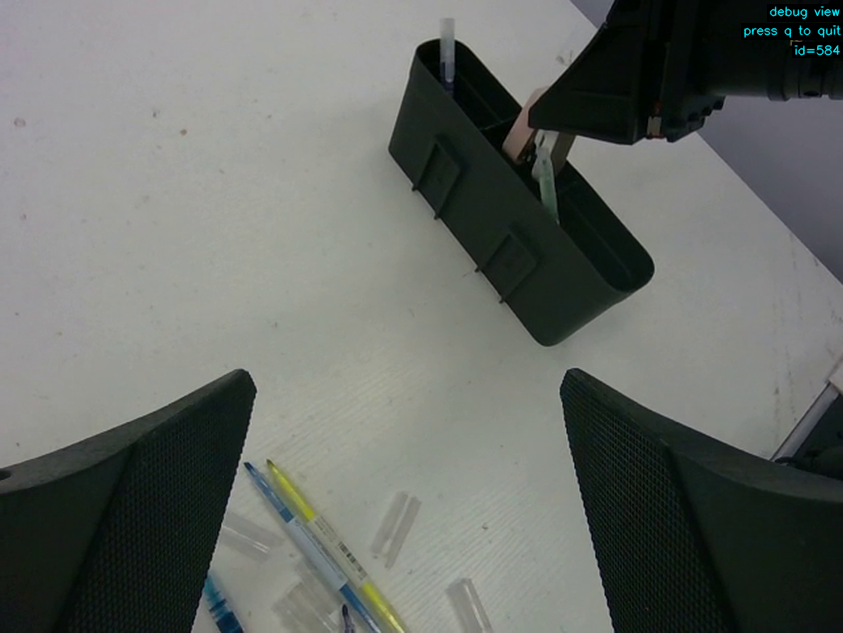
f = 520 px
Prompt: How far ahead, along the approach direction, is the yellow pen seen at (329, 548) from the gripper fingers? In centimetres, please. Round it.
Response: 2

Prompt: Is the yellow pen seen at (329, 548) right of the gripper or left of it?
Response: left

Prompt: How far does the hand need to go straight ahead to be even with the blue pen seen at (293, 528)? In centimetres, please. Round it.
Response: 3

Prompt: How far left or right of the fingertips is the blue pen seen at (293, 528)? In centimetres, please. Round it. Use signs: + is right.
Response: -7

